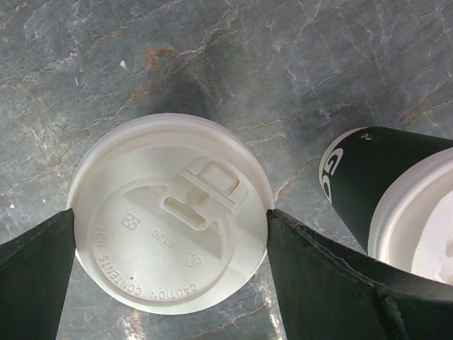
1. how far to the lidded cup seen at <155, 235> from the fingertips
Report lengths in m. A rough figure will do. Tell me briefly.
The lidded cup seen at <155, 235> is located 0.01 m from the end effector's fingertips.
